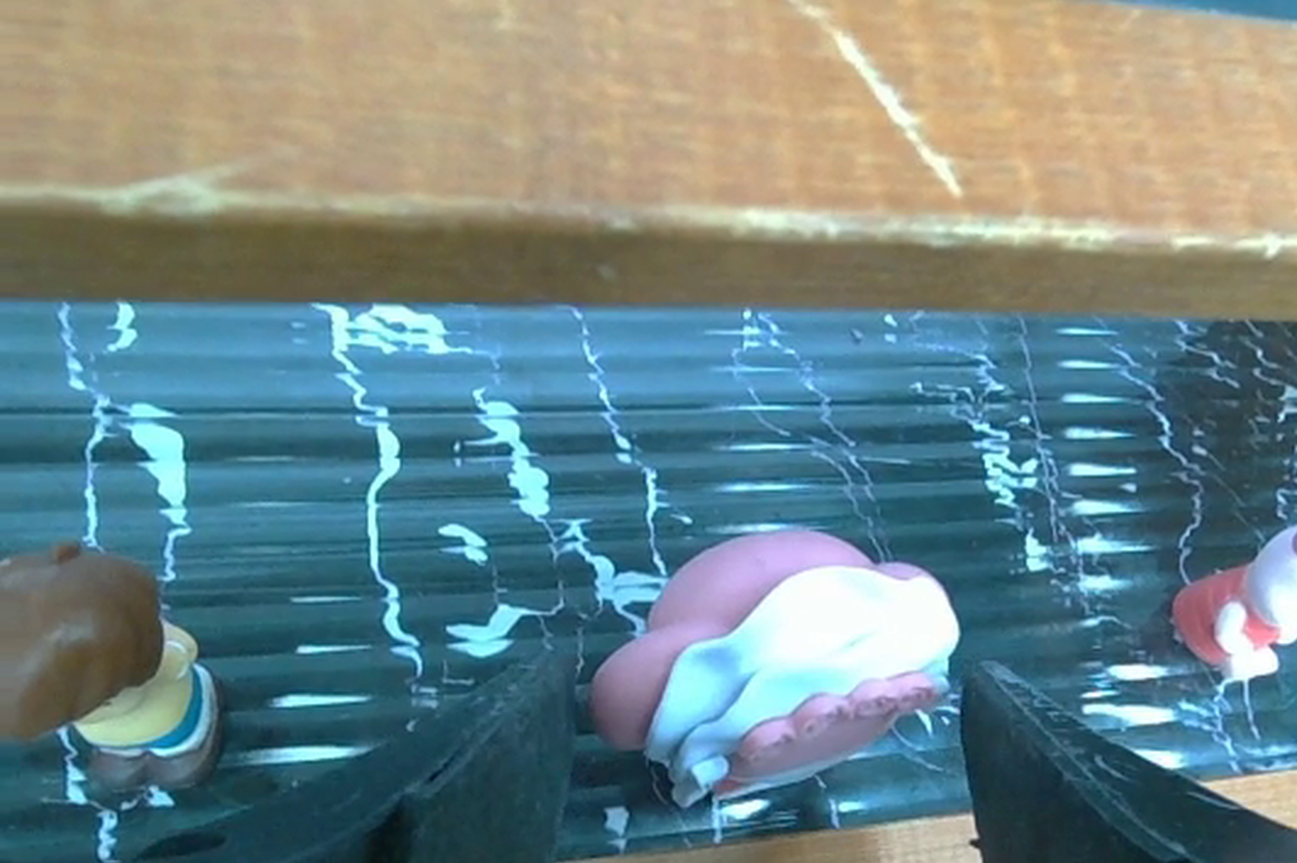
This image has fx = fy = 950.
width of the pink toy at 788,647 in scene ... 3.6 cm
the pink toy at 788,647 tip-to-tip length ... 5.4 cm
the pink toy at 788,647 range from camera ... 12.9 cm
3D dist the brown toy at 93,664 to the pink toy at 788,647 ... 8.8 cm
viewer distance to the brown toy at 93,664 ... 11.8 cm
